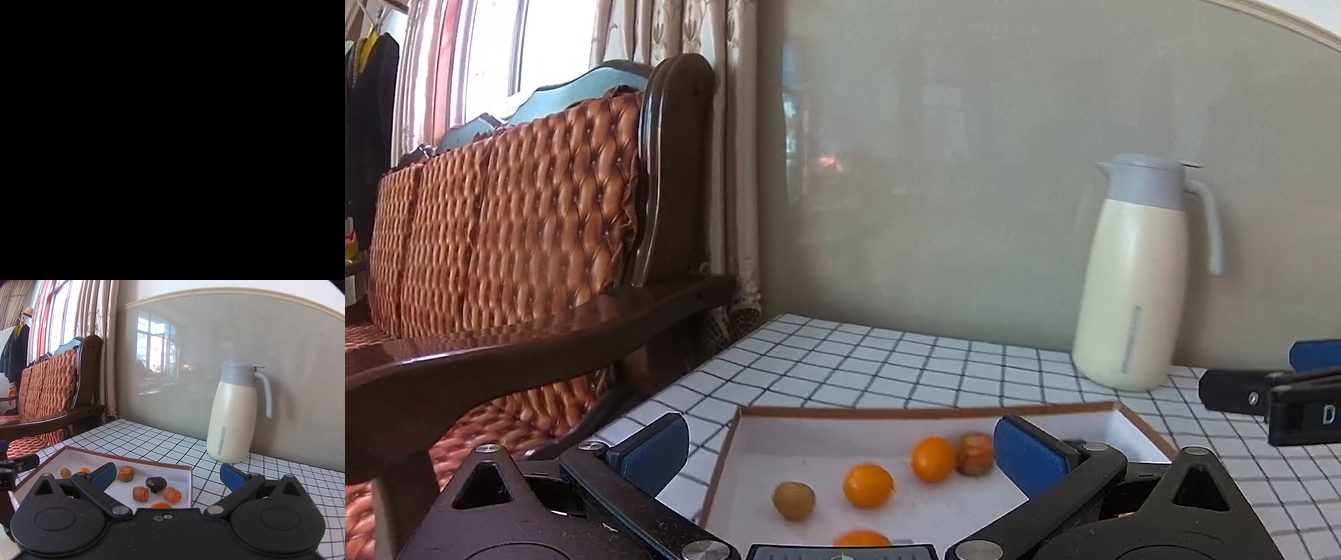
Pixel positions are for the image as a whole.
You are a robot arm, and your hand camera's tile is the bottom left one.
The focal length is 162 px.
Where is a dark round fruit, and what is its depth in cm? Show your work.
Location: (156, 483)
Edge pixels: (146, 485), (167, 484)
Apparent size = √((167 − 146)² + (485 − 484)²) = 21 px
Real size ≈ 4.2 cm
Distance = focal length × real size ÷ apparent size = 162 × 4.2 ÷ 21 = 32.4 cm
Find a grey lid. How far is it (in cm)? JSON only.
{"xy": [238, 374], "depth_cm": 36.3}
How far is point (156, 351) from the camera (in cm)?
60.6
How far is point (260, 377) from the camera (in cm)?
34.8
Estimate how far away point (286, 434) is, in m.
0.442
